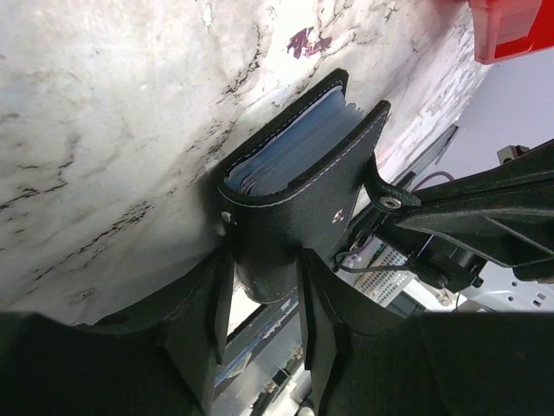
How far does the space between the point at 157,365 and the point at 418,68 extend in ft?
0.77

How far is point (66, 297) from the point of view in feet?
0.29

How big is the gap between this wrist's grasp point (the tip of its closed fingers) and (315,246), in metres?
0.03

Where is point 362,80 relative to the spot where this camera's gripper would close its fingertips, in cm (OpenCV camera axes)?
(4.6, -8.1, 1.1)

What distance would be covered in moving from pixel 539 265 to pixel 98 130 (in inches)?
8.06

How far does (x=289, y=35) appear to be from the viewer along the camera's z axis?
0.10m

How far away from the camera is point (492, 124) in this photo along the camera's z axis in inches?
24.54

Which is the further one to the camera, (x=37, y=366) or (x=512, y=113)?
(x=512, y=113)

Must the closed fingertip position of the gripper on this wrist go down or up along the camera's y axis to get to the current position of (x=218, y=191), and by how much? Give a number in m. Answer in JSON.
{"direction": "up", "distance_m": 0.025}

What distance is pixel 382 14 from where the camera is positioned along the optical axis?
0.14 metres

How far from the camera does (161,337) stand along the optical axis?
0.206 feet

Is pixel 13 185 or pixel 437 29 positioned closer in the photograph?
pixel 13 185

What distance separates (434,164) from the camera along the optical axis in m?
0.72

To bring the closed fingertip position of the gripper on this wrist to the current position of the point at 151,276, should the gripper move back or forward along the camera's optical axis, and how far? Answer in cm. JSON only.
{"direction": "back", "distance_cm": 3.2}

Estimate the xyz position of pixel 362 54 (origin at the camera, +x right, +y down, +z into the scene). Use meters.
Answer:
(0.035, -0.067, 0.144)

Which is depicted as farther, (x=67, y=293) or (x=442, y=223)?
(x=442, y=223)

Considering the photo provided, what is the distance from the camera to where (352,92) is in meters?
0.16

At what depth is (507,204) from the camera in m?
0.14

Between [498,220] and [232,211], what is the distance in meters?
0.12

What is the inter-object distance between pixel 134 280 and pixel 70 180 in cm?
5.0

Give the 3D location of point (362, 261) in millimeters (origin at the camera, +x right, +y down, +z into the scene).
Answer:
(139, 83, 572)

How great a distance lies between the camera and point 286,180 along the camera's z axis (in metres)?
0.12

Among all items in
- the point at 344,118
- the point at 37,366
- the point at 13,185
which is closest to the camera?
the point at 37,366

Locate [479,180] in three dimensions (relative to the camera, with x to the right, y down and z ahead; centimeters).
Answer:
(8.7, -1.4, 14.6)

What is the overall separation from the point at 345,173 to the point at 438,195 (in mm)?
46

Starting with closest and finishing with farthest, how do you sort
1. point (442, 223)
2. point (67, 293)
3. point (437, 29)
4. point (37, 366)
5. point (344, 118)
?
1. point (37, 366)
2. point (67, 293)
3. point (344, 118)
4. point (442, 223)
5. point (437, 29)

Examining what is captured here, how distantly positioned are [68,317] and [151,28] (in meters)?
0.08
